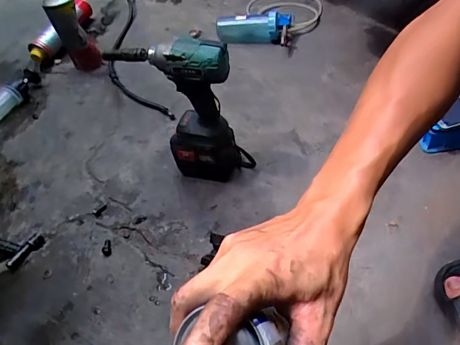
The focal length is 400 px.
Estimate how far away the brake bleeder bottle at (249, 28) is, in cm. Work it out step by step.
Opposite edges: (216, 22), (292, 25)
Actual size ≈ 20.8 cm
Size in the image = sqrt((292 - 216)^2 + (25 - 22)^2) = 76 px
Distance = focal length * actual size / size in the image = 400 * 20.8 / 76 = 109.5 cm
